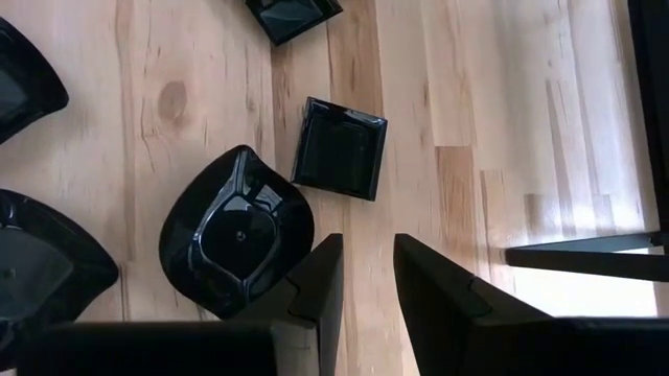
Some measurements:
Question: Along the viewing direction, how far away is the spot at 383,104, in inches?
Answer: Its depth is about 10.7 in.

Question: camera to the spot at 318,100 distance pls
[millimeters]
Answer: Its depth is about 241 mm.

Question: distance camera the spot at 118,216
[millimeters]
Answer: The camera is 206 mm from the spot at 118,216.

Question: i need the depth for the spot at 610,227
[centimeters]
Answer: Its depth is about 34.1 cm.

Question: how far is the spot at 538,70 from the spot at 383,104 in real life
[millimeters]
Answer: Close to 177 mm.

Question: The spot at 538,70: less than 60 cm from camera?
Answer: yes

